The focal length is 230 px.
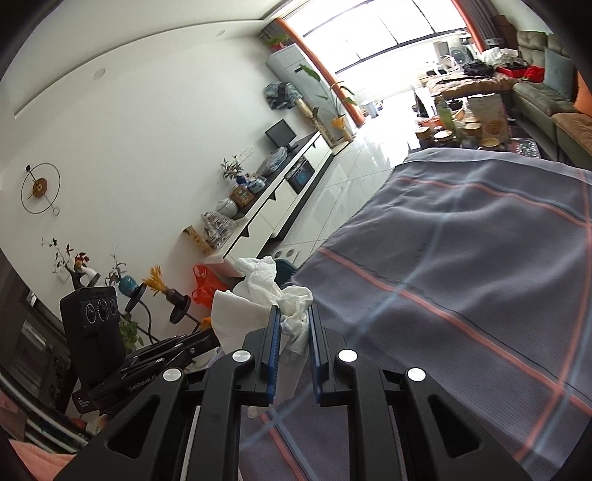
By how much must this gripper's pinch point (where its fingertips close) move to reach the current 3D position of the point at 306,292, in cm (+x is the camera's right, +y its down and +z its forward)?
(0.7, -1.5, 0.0)

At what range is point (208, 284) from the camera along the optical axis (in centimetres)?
161.4

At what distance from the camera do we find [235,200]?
6.214ft

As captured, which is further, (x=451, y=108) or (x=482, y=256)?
(x=451, y=108)

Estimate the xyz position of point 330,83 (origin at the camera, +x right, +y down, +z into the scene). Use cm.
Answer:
(55.4, -248.3, 259.1)

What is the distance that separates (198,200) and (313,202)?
105.9cm

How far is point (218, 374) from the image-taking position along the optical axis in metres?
0.067

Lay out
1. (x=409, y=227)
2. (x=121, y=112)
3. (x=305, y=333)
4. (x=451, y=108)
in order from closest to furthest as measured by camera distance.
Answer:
1. (x=305, y=333)
2. (x=409, y=227)
3. (x=451, y=108)
4. (x=121, y=112)

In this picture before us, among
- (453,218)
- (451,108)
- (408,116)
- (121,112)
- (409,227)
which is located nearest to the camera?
(453,218)

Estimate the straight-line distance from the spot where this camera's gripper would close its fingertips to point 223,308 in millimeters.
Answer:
43

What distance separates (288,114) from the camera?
2.624 meters

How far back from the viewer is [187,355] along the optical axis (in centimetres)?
16.3

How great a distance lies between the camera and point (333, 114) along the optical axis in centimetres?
265.6

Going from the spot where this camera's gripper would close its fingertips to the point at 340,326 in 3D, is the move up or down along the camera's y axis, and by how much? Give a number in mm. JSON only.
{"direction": "down", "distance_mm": 22}

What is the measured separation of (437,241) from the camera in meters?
0.171

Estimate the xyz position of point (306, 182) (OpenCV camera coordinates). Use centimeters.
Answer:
(14.0, -71.7, 218.9)

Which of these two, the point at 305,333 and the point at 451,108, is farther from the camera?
the point at 451,108

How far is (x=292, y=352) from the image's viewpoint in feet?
0.376

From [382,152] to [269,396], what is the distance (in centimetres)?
241.9

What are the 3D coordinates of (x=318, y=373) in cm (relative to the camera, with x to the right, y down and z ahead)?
(0.9, 4.1, 7.1)

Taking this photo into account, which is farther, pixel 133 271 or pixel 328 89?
pixel 328 89

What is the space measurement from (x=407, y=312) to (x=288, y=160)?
228.7 centimetres

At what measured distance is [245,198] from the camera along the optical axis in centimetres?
188.8

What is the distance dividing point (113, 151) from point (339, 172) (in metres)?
2.207

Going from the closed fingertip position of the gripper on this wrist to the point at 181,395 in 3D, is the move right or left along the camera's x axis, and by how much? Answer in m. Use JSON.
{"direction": "left", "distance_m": 0.038}

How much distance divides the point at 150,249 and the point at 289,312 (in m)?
1.738

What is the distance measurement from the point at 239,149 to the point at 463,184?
89.31 inches
